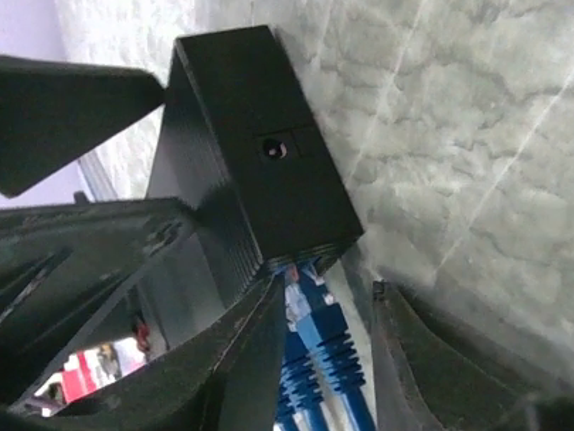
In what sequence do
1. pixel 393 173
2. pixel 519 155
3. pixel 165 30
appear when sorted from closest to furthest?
pixel 519 155 < pixel 393 173 < pixel 165 30

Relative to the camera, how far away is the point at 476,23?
0.101m

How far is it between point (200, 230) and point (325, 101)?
0.060 meters

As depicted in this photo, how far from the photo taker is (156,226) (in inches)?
6.98

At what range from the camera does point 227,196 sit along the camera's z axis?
15.7 centimetres

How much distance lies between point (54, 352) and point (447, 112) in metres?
0.136

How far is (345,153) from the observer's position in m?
0.154

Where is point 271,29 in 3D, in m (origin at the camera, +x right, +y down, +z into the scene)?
(-0.004, -0.053, 0.177)

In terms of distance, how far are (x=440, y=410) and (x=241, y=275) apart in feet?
0.318

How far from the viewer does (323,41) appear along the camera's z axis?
151mm

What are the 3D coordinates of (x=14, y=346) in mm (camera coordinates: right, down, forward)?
(-79, 38, 187)

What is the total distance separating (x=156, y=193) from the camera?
0.238 m

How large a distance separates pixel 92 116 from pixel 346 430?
14.4cm

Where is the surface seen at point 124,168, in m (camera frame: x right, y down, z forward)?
(-0.122, -0.036, 0.481)

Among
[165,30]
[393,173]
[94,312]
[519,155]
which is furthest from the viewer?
[165,30]

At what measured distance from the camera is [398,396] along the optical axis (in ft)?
0.268

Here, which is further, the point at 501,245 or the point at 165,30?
the point at 165,30

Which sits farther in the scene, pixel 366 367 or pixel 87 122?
pixel 87 122

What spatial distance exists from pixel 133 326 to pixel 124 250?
0.335m

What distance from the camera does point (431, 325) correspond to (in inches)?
5.34

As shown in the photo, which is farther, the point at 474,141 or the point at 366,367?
the point at 366,367

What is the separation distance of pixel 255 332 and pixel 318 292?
0.178ft

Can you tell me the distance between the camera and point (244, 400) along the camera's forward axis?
0.311 ft
